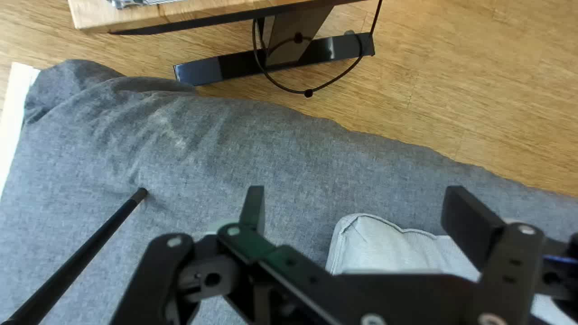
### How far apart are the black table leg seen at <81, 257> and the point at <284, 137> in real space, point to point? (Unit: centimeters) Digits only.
44.2

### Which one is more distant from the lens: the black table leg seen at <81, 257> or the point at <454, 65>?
point at <454, 65>

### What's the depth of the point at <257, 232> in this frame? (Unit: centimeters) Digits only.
11.9

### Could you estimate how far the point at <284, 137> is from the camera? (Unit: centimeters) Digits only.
75.0

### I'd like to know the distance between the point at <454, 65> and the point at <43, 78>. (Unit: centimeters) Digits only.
127.2

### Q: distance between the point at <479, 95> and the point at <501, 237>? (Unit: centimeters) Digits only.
135.1

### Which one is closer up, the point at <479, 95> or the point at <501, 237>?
point at <501, 237>

